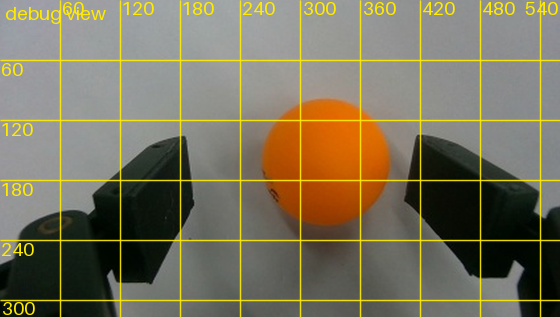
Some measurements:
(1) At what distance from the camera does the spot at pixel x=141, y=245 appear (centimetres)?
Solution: about 6.6 cm
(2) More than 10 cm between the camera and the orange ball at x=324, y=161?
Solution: no
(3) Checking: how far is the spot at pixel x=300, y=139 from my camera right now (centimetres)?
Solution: about 8.1 cm
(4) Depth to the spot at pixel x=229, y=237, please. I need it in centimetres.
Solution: about 11.6 cm
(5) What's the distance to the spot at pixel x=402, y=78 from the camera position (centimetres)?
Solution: about 11.4 cm
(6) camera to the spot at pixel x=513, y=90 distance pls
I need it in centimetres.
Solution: about 11.2 cm
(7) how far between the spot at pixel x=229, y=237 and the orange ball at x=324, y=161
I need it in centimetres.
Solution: about 5.8 cm
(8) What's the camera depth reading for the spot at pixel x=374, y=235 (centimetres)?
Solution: about 11.3 cm
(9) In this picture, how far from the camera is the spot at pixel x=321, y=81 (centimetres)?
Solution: about 11.6 cm
